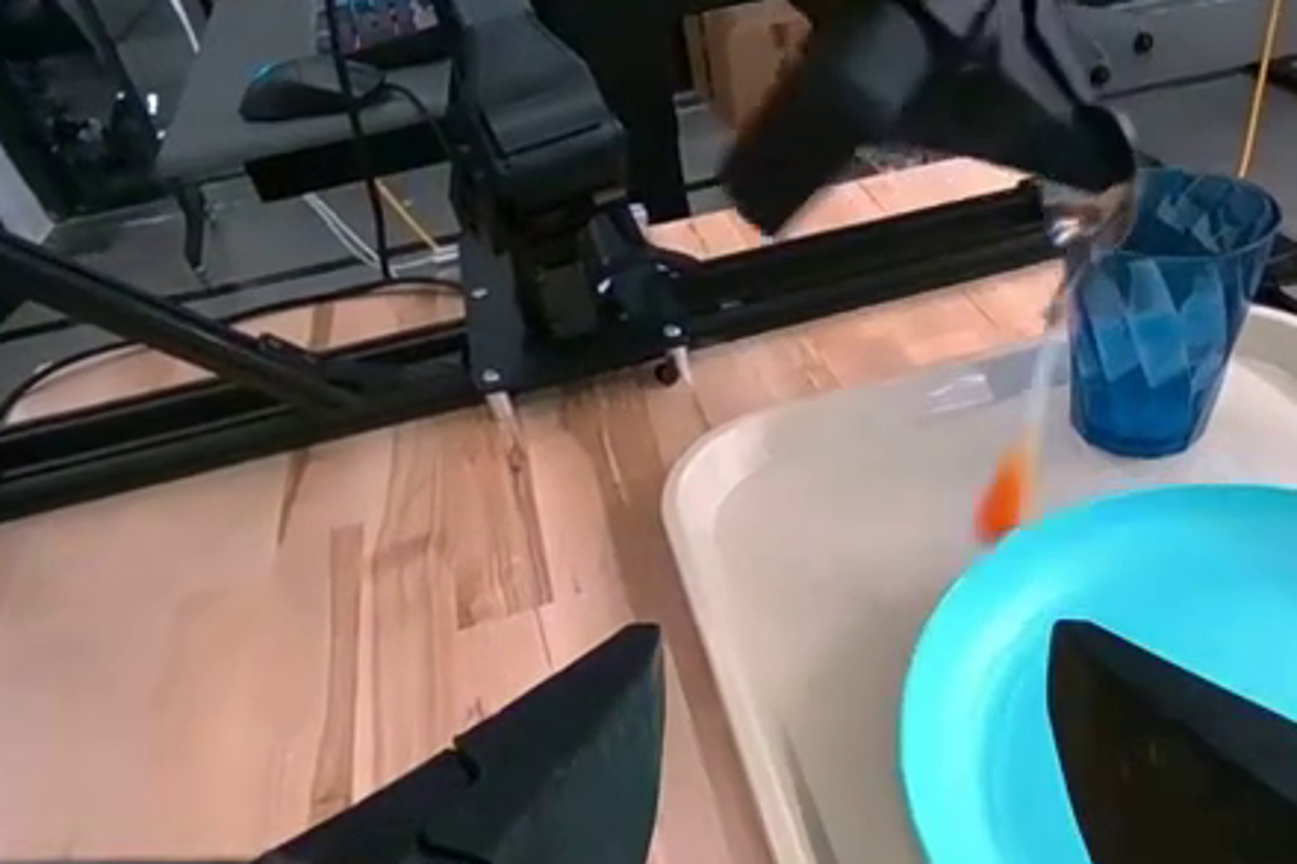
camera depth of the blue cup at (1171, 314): 38.6 centimetres
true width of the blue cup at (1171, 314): 7.8 centimetres
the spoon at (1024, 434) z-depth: 48.2 centimetres
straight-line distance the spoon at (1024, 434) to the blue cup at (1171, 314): 11.1 centimetres
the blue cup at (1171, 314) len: 12.8 centimetres
